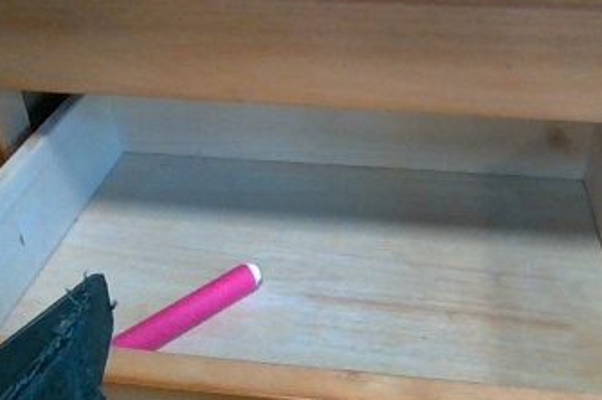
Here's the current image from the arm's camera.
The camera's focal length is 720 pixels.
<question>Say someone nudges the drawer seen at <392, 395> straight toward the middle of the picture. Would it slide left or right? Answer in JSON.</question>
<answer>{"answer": "left"}</answer>
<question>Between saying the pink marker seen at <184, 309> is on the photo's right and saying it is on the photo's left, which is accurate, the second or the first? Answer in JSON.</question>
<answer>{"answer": "the second"}</answer>
